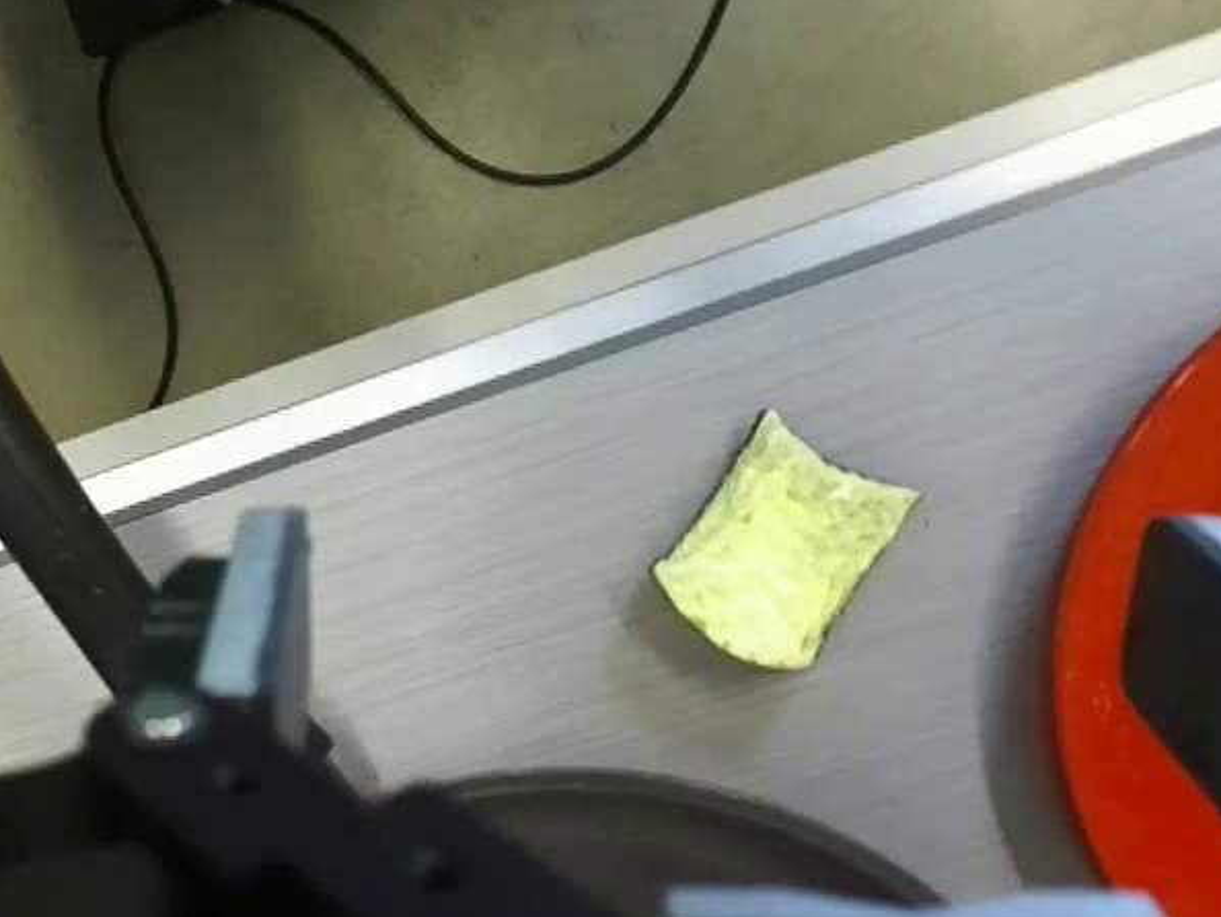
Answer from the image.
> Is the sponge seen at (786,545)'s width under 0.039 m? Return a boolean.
False
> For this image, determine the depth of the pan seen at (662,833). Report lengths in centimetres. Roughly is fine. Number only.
46
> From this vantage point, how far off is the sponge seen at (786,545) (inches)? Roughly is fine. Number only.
17
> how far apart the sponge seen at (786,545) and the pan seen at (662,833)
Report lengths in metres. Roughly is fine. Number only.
0.10
